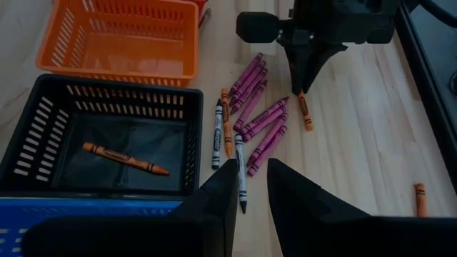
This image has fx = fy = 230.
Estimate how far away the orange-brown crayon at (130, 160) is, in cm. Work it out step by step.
Actual span ≈ 9.4 cm
Edges: (82, 144), (169, 174)
Apparent span = √((169 − 82)² + (174 − 144)²) = 92 px
Distance from the camera = focal length × actual span / apparent span = 230 × 9.4 / 92 = 23.5 cm
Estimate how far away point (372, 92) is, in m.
0.364
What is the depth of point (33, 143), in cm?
20.4
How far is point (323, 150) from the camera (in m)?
0.303
